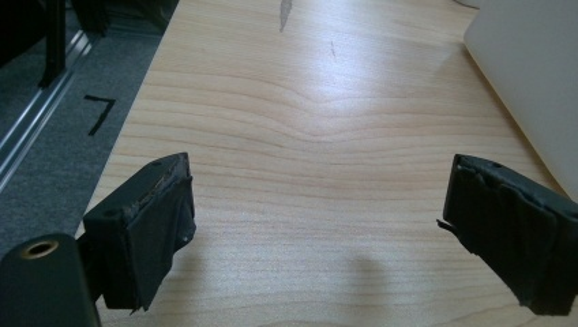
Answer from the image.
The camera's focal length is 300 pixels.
How much extra depth does point (x=59, y=82) have over point (x=180, y=41)? Measure in millimetres. Digits only.

893

Distance of point (x=439, y=309) relative to point (x=340, y=120)? Measure in millimetres. Digits only.

95

Report the point-to-point distance between point (x=2, y=127) and point (x=180, y=41). Measure in millimetres. Digits only.

1084

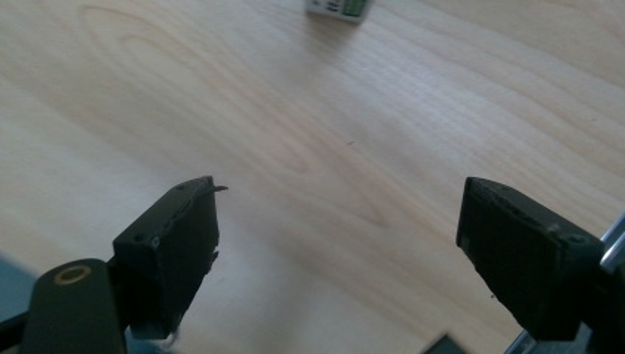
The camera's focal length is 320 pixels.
Distance of point (x=310, y=126) relative to point (x=149, y=19)? Measure in millimetres. Digits only.

88

Report the point-to-point distance between point (x=584, y=93) and point (x=432, y=103). Measure in millimetres. Digits only.

75

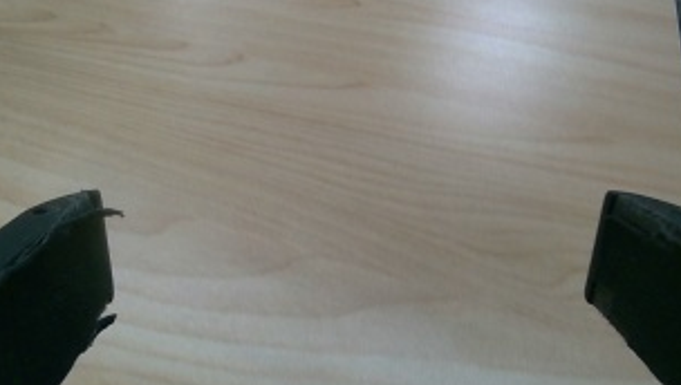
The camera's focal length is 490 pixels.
Distance of point (x=79, y=61) relative to point (x=507, y=350)? Measure in millimetres. Digits only.

238

Report the point-to-point distance between point (x=632, y=164) and point (x=110, y=171). Measure in millimetres. Digits only.

226

